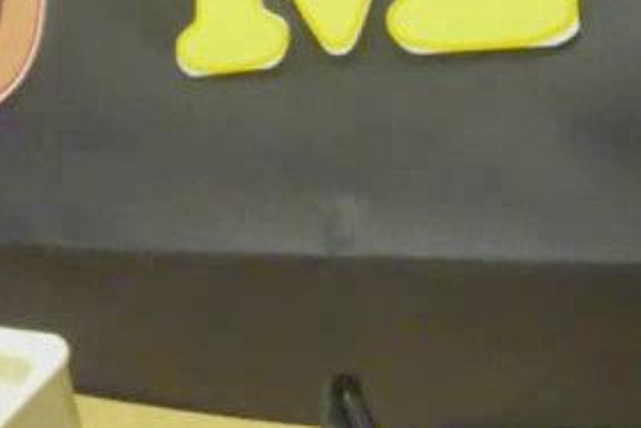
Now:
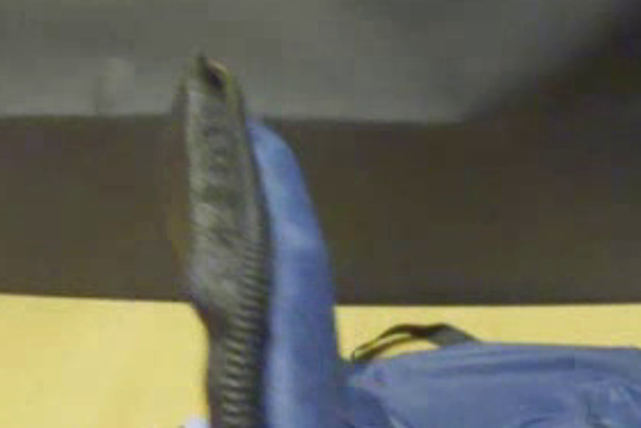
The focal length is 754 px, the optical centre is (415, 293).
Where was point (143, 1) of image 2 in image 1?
[370, 133]
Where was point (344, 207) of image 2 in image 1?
[592, 344]
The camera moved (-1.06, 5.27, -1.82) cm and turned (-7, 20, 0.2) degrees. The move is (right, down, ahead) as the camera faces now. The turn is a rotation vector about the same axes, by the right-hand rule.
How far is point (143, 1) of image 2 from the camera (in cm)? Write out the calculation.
Match in image 1: (370, 133)
Lens distortion: too large to triangulate
Depth by eye ≈ 52.6 cm
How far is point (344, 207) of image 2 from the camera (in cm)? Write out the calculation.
Match in image 1: (592, 344)
Lens distortion: too large to triangulate
Depth by eye ≈ 61.4 cm
